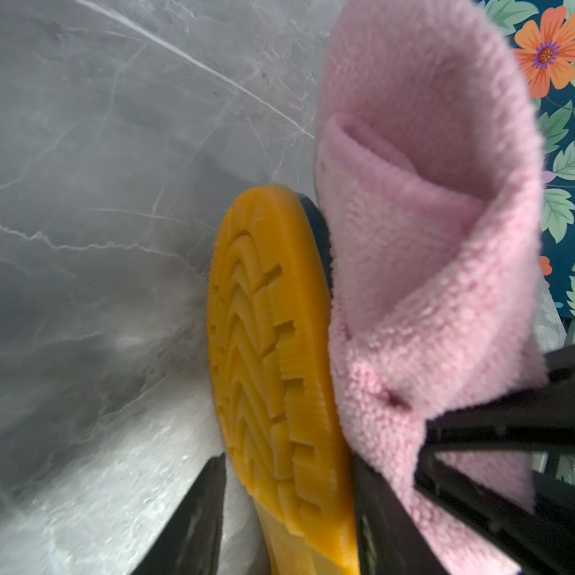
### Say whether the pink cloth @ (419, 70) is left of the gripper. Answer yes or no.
No

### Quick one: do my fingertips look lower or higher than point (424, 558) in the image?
In the image, the fingertips appear higher than point (424, 558).

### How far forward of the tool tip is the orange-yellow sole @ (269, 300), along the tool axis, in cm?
Still 2.0 cm.

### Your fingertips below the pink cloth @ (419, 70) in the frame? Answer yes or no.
Yes.

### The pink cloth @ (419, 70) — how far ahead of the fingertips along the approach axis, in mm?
It's 13 mm.

